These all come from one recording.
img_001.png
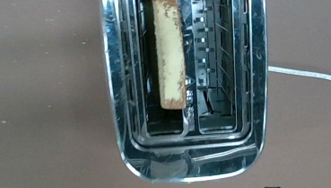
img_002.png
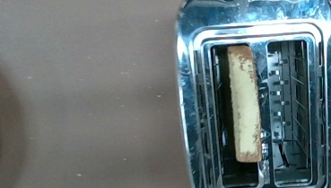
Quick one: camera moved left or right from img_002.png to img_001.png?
right

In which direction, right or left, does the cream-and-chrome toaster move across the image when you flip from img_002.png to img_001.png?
left

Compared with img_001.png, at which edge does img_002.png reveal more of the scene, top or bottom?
top

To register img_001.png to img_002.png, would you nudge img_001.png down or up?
down

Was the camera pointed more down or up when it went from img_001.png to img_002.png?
up

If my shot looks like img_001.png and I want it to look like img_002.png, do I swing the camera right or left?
left

